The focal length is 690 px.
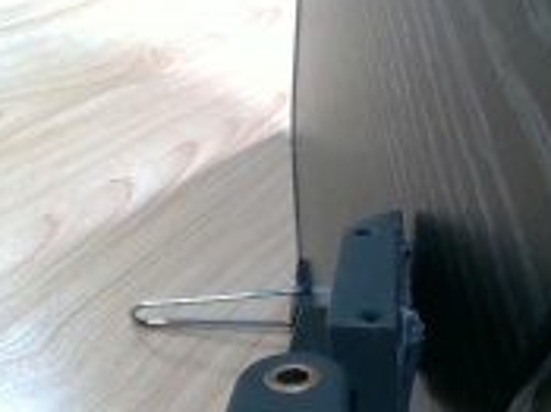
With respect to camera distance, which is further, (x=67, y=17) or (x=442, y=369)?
(x=67, y=17)

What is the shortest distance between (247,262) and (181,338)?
56 mm

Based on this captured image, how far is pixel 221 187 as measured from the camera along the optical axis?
366mm

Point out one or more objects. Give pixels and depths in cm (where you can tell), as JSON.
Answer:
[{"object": "metal wire clip", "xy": [212, 306]}, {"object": "board", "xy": [473, 89], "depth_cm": 8.9}]

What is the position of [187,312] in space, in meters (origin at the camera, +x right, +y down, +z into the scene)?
(-0.037, 0.047, 0.306)

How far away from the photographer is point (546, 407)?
7.1cm

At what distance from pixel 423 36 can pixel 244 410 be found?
81mm

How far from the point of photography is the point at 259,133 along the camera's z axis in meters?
0.406

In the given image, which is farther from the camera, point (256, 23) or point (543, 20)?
point (256, 23)

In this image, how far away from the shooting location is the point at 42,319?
282mm

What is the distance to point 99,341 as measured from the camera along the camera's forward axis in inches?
11.16

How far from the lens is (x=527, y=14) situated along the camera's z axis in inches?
2.87

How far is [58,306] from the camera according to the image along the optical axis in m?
0.289

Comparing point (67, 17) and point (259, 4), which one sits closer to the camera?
point (67, 17)

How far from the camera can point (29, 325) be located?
0.280m

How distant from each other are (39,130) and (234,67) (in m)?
0.135

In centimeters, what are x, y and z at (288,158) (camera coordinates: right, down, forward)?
(0.9, -2.6, 40.0)

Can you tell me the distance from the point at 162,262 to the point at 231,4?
0.234 metres
